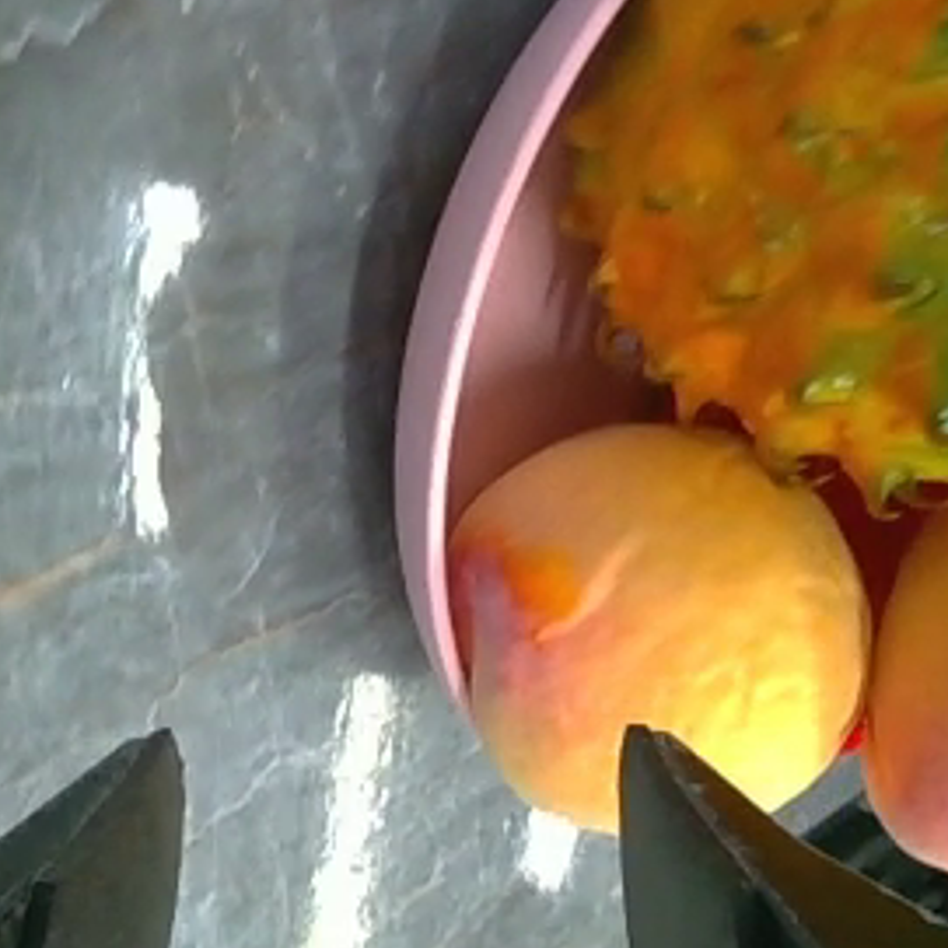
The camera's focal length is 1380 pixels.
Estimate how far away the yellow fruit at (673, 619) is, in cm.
23.6
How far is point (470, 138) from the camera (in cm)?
23.6
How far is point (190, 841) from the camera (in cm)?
25.7
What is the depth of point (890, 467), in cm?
20.3
